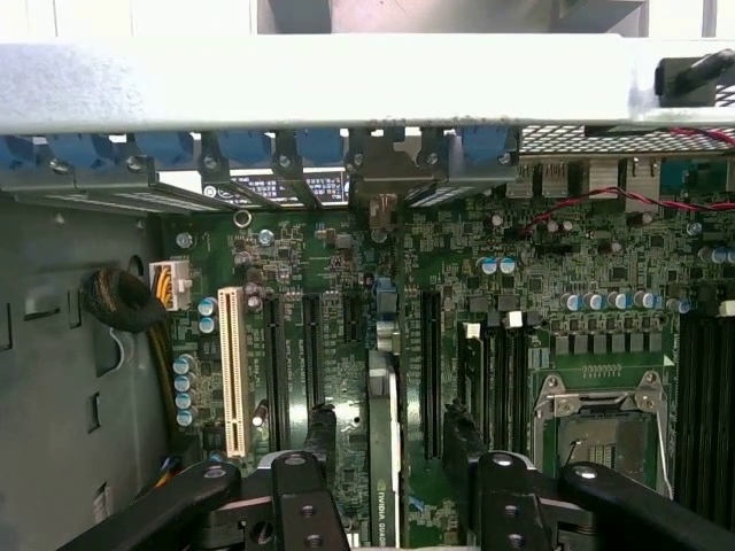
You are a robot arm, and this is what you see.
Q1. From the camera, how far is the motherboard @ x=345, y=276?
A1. I'd estimate 0.236 metres.

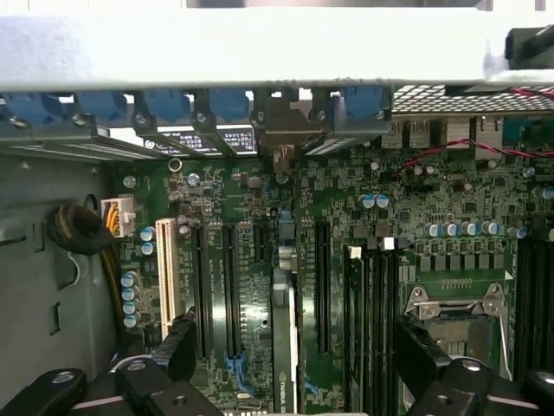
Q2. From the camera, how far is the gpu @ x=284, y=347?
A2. I'd estimate 0.162 metres.

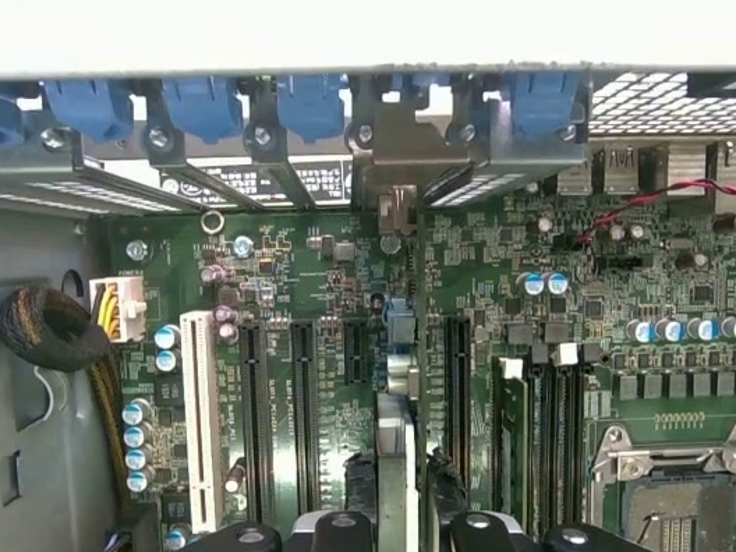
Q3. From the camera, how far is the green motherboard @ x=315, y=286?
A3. I'd estimate 0.219 metres.

